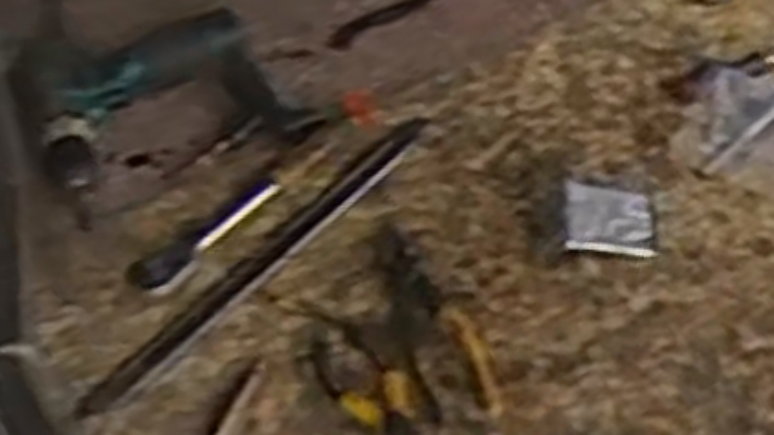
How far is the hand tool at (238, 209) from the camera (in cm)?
110.2
